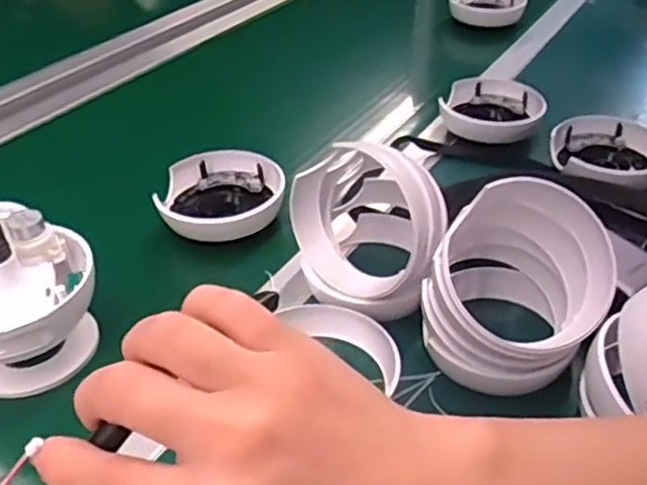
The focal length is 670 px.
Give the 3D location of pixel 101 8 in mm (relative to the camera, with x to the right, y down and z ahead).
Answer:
(-602, -635, 1900)

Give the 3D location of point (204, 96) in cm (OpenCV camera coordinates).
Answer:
(-18.1, -22.3, 105.1)

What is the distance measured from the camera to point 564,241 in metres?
0.475

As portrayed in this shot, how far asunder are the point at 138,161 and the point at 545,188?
69.7cm

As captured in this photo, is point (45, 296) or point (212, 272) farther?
point (212, 272)

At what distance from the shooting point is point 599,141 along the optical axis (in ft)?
2.348

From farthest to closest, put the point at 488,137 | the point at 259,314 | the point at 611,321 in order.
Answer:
the point at 488,137
the point at 611,321
the point at 259,314

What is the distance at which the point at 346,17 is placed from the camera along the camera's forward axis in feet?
4.858

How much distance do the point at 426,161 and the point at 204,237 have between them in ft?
0.860

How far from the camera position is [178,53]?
100.3 cm

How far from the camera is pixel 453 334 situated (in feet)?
1.495

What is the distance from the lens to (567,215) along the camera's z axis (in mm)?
464

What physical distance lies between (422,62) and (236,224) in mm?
1313

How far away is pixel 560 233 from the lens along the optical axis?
47.6 cm

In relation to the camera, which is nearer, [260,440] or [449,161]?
[260,440]

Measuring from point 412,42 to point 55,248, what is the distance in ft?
4.791

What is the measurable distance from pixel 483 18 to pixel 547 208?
628mm

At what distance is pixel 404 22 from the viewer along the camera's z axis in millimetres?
1724

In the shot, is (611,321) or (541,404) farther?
(541,404)

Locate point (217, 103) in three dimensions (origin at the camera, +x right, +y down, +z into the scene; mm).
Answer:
(-168, -220, 1091)

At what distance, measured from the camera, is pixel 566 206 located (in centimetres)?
46.1

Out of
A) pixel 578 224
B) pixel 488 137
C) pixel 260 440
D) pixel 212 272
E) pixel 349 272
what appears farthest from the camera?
pixel 488 137

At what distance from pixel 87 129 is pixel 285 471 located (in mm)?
869
